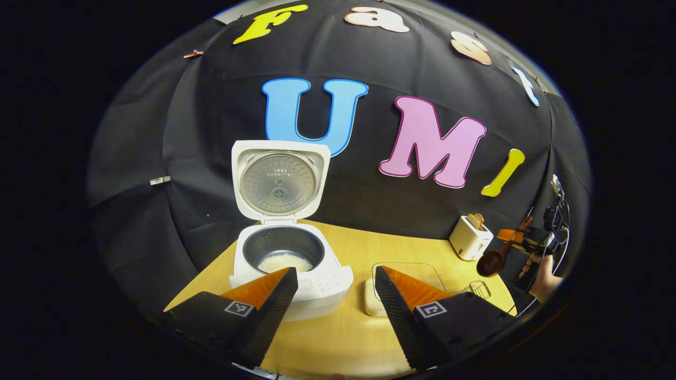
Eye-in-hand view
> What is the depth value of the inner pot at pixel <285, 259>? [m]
Measured from the camera, the inner pot at pixel <285, 259> is 0.462 metres away.
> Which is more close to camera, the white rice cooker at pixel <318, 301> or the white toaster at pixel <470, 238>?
For the white rice cooker at pixel <318, 301> versus the white toaster at pixel <470, 238>, closer to the camera is the white rice cooker.
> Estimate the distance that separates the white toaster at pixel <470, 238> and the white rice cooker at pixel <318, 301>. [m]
The estimated distance from the white rice cooker at pixel <318, 301> to the white toaster at pixel <470, 238> is 0.674 metres.
